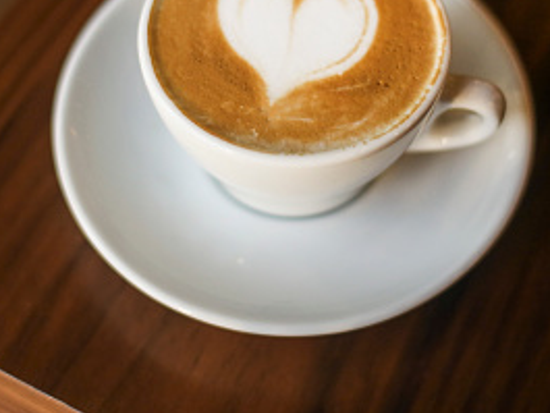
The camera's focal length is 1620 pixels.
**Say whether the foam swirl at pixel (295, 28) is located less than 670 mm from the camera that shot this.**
yes

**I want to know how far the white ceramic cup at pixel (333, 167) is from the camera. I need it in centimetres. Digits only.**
47.2

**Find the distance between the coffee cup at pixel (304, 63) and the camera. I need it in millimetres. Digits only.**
495

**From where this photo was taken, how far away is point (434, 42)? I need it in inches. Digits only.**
19.5

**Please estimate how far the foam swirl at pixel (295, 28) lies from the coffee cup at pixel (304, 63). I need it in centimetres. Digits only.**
1.5

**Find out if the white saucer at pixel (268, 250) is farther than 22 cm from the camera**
yes

